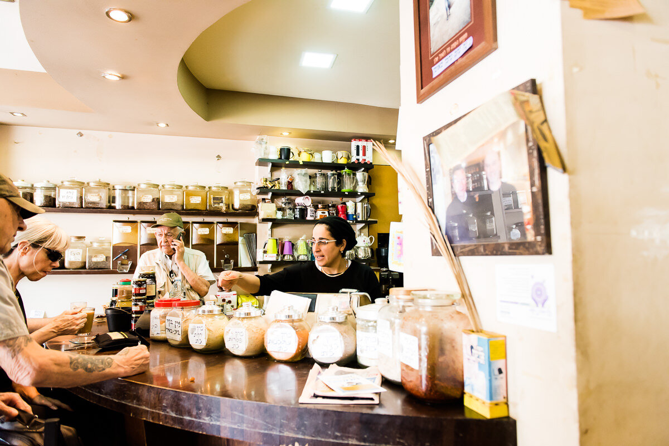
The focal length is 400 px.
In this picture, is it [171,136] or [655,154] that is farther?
[171,136]

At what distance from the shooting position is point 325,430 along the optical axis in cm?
96

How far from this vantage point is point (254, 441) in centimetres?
102

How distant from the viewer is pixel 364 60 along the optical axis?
3.45 metres

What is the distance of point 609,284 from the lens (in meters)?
0.81

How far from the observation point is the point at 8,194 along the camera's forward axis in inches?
55.6

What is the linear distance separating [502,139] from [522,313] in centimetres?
40

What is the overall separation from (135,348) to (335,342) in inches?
27.2

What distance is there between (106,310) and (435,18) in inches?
74.4

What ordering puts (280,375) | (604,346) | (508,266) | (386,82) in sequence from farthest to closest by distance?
1. (386,82)
2. (280,375)
3. (508,266)
4. (604,346)

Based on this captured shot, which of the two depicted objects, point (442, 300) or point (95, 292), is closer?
point (442, 300)

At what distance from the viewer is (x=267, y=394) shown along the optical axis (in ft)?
3.51

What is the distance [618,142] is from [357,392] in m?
0.84

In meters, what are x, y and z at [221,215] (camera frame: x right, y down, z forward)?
(-1.24, -0.08, 4.38)

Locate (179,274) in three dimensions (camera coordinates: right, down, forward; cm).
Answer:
(-142, 47, 365)

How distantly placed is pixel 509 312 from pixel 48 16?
106 inches

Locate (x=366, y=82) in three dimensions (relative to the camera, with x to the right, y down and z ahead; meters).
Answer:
(0.32, -1.38, 3.92)

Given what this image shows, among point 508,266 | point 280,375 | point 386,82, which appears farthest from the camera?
point 386,82

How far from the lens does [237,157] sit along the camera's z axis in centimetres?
468

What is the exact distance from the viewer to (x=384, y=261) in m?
4.57

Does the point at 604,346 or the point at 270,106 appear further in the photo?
the point at 270,106

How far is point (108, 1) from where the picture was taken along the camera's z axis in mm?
2086

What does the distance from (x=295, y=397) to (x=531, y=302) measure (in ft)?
2.06
